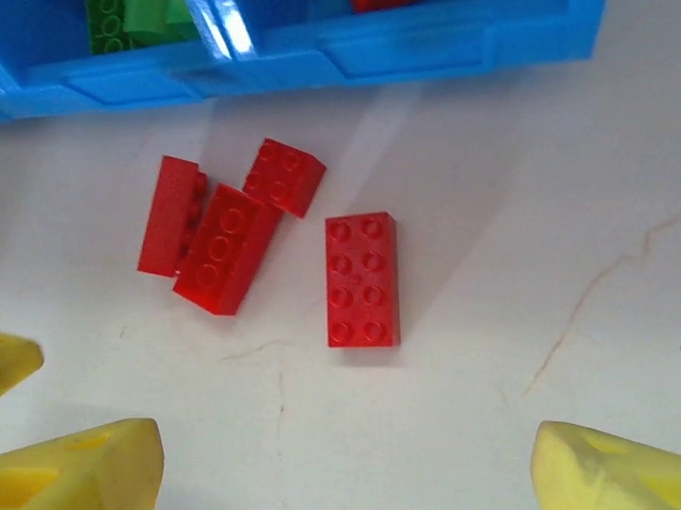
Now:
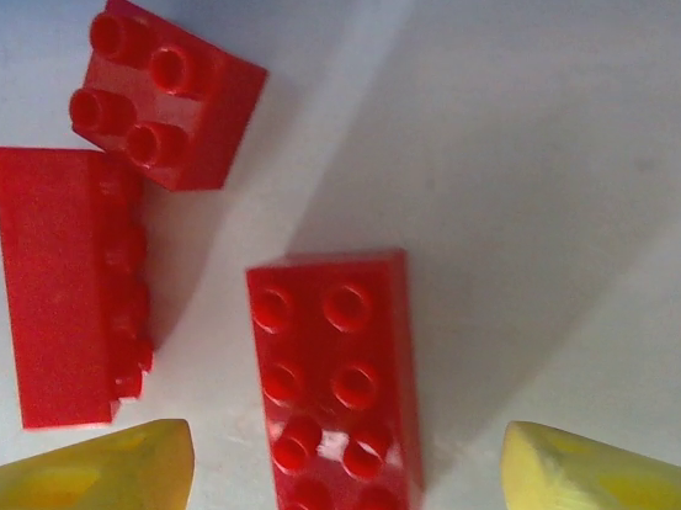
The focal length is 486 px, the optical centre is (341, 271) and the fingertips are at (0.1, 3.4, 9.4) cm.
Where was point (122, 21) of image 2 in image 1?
[273, 146]
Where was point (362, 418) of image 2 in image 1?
[375, 277]
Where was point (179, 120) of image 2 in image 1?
[291, 182]
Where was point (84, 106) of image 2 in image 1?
[251, 178]
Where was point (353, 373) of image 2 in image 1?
[372, 256]
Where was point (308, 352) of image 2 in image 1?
[352, 249]
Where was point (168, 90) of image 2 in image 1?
[290, 169]
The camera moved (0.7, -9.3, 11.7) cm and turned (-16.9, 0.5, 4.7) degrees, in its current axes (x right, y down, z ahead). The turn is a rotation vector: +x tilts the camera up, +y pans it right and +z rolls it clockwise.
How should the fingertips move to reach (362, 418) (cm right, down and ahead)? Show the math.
Match in image 1: (375, 277)
Lens distortion: small
With the camera's turn undone = (375, 277) rotated by (16.9, -0.5, -4.7) degrees = (366, 127)
Disparity in y = 127 - 418 = -291 px
Pixels from centre = 127 - 271 = -144 px
Depth = (focal length * move down - pixels from centre * move ahead) / disparity = (486 * (-9.3) - (-144) * 11.7) / (-291) = (-4519.8 - (-1684.8)) / (-291) = -2835 / (-291) = 9.7 cm
Right of the camera = (x - centre x) * depth / focal length = (362 - 341) * 9.7 / 486 = 0.4 cm
Down from the camera = (y - centre y) * depth / focal length = (418 - 271) * 9.7 / 486 = 2.9 cm
From the fingertips = (right, down, depth) - fingertips = (0.4, 2.9, 9.7) - (0.1, 3.4, 9.4) = (0.3, -0.5, 0.3) cm
Is that point where the fingertips would close? maybe
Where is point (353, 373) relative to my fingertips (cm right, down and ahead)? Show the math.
Match in image 1: (372, 256)
Lens distortion: small
With the camera's turn undone = (372, 256) rotated by (16.9, -0.5, -4.7) degrees = (362, 104)
Disparity in y = 104 - 373 = -269 px
Pixels from centre = 104 - 271 = -167 px
Depth = (focal length * move down - pixels from centre * move ahead) / disparity = (486 * (-9.3) - (-167) * 11.7) / (-269) = (-4519.8 - (-1953.9)) / (-269) = -2565.9 / (-269) = 9.5 cm
Right of the camera = (x - centre x) * depth / focal length = (353 - 341) * 9.5 / 486 = 0.2 cm
Down from the camera = (y - centre y) * depth / focal length = (373 - 271) * 9.5 / 486 = 2.0 cm
From the fingertips = (right, down, depth) - fingertips = (0.2, 2.0, 9.5) - (0.1, 3.4, 9.4) = (0.1, -1.4, 0.1) cm
Is that point where the fingertips would close? maybe
